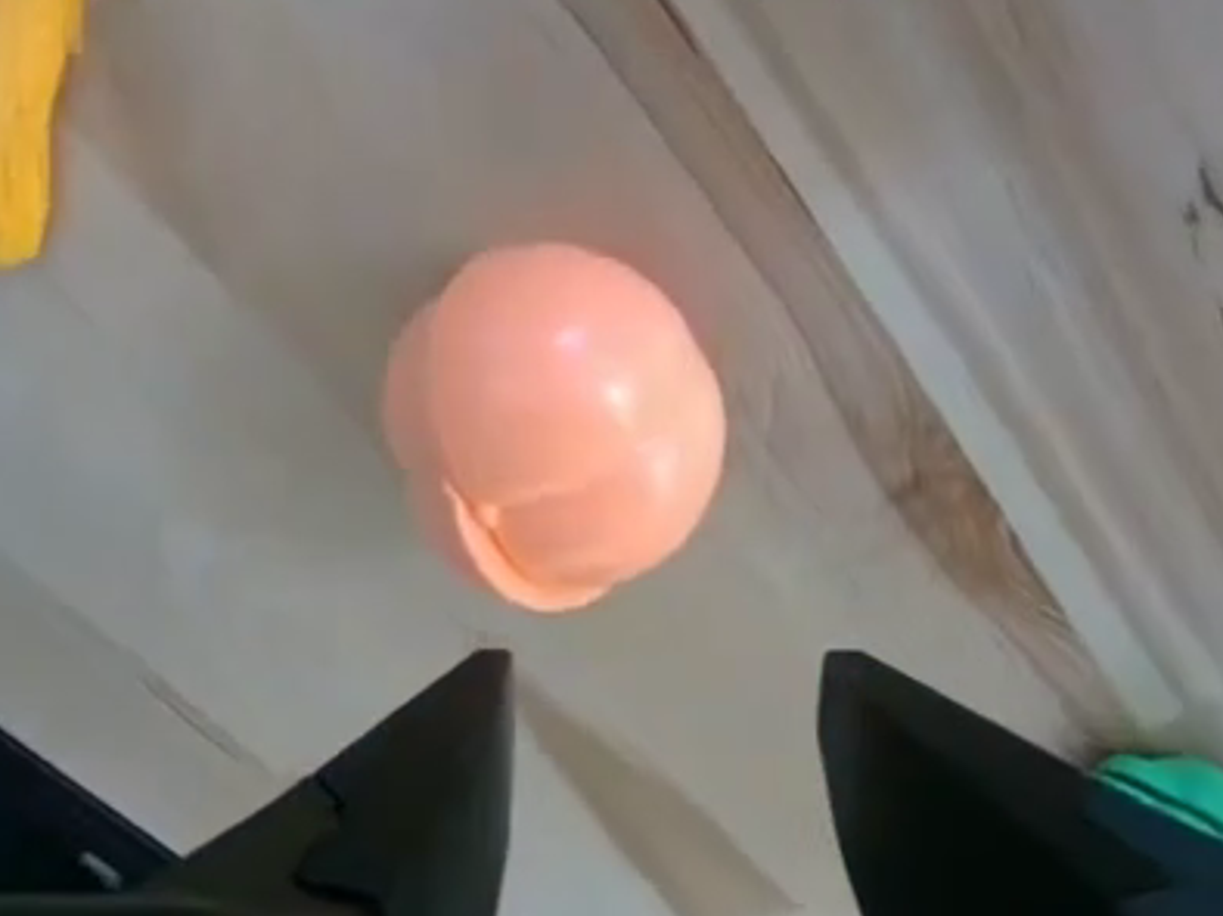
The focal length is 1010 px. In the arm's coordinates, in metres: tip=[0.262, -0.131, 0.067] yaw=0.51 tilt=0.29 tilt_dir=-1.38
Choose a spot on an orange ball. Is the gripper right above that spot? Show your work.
Orange ball: at (550, 426)
Going straight down, the gripper lands at: (695, 470)
Error right in the picture: about -0.020 m
Error up in the picture: about 0.009 m
Picture right, in the arm's axes = (cos(yaw), sin(yaw)) = (cos(0.51), sin(0.51)) = (0.873, 0.488)
Picture up, in the arm's axes = (-sin(yaw), cos(yaw)) = (-0.488, 0.873)
Move = error right * picture right + error up * picture up = -0.020 * (0.873, 0.488) + 0.009 * (-0.488, 0.873) = (-0.022, -0.002) m
Goal = tip + move = (0.262, -0.131) + (-0.022, -0.002) = (0.240, -0.133) m
Length of the move = sqrt((-0.022)^2 + (-0.002)^2) = 0.022 m
Lined up (within 0.02 m)? 0.022 >= 0.02, so no
